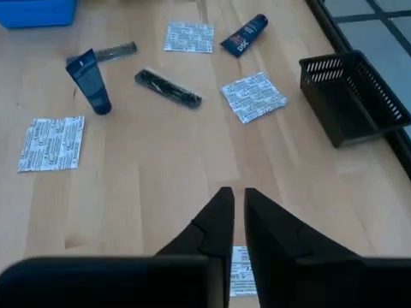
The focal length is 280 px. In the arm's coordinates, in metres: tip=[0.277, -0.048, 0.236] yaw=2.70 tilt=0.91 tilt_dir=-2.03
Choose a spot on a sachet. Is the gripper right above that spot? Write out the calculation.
Sachet: pixel (254, 95)
Spot straight below the gripper: (219, 280)
Offset right in the picture ~ 0.062 m
Offset up in the picture ~ 0.286 m
Picture right, in the arm's axes = (cos(yaw), sin(yaw)) = (cos(2.70), sin(2.70)) = (-0.904, 0.427)
Picture up, in the arm's axes = (-sin(yaw), cos(yaw)) = (-0.427, -0.904)
Move = offset right * picture right + offset up * picture up = 0.062 * (-0.904, 0.427) + 0.286 * (-0.427, -0.904) = (-0.178, -0.232) m
Goal = tip + move = (0.277, -0.048) + (-0.178, -0.232) = (0.099, -0.280) m
Length of the move = sqrt((-0.178)**2 + (-0.232)**2) = 0.292 m
Lined up (within 0.02 m)? 0.292 >= 0.02, so no
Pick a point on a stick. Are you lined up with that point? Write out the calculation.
Stick: pixel (168, 88)
Spot straight below the gripper: (219, 280)
Offset right in the picture ~ -0.082 m
Offset up in the picture ~ 0.296 m
Picture right, in the arm's axes = (cos(yaw), sin(yaw)) = (cos(2.70), sin(2.70)) = (-0.904, 0.427)
Picture up, in the arm's axes = (-sin(yaw), cos(yaw)) = (-0.427, -0.904)
Move = offset right * picture right + offset up * picture up = -0.082 * (-0.904, 0.427) + 0.296 * (-0.427, -0.904) = (-0.052, -0.303) m
Goal = tip + move = (0.277, -0.048) + (-0.052, -0.303) = (0.225, -0.351) m
Length of the move = sqrt((-0.052)**2 + (-0.303)**2) = 0.307 m
Lined up (within 0.02 m)? 0.307 >= 0.02, so no
